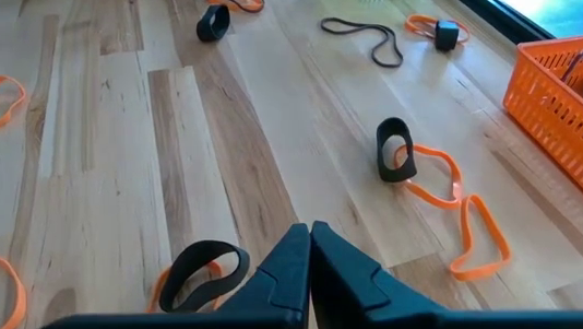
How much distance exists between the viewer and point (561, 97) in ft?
0.908

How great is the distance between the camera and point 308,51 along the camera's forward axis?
1.251 feet

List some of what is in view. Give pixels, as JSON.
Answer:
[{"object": "black band", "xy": [204, 272]}]

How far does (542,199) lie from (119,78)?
0.377 metres

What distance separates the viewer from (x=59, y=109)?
0.300 meters

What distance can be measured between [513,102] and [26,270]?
0.398 metres

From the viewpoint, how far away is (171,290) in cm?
19.3

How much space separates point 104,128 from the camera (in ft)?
0.950

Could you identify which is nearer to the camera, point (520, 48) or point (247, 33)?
point (520, 48)

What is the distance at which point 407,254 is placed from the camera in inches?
9.25

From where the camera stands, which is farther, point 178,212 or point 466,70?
point 466,70

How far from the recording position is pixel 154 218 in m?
0.239

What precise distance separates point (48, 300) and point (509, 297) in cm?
28.0

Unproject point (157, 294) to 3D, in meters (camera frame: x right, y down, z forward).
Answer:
(-0.080, 0.078, 0.205)

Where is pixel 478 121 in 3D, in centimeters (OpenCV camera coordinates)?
(16.9, -3.8, 32.6)

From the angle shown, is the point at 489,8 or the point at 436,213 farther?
the point at 489,8

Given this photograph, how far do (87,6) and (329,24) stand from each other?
0.950ft

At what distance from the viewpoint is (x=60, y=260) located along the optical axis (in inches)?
8.41
